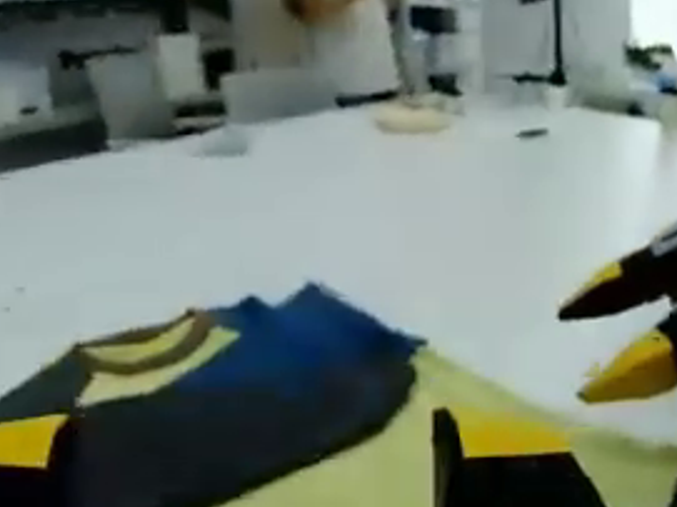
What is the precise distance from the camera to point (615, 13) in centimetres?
465.6

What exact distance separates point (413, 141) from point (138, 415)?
1.020 m

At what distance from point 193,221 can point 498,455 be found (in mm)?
689

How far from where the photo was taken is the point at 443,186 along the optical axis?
3.007ft

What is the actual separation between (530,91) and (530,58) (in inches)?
151.80

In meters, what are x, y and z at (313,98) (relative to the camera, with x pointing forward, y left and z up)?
(1.675, 0.076, 0.501)

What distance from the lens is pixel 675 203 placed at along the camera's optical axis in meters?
0.812

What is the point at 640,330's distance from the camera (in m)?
0.471

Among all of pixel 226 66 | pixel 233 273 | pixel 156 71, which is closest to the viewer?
pixel 233 273

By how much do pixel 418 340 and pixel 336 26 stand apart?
1.578m

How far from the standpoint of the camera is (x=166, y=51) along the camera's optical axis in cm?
235.7

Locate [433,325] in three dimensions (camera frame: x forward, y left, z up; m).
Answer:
(0.497, -0.091, -0.069)

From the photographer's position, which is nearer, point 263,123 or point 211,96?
point 263,123

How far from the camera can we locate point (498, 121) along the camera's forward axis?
153.9cm

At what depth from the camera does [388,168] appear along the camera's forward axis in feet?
3.352

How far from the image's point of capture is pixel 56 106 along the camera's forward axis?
2.318 m

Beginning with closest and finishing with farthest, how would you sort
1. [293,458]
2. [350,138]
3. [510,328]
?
[293,458] → [510,328] → [350,138]

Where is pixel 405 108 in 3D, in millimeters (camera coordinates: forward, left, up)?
(1526, -206, 421)

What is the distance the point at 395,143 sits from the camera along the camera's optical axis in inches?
48.13

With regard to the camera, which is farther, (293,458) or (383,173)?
(383,173)

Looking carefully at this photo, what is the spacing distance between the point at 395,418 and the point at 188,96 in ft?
7.734

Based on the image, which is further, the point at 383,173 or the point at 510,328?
the point at 383,173

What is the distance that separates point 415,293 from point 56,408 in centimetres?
36.6
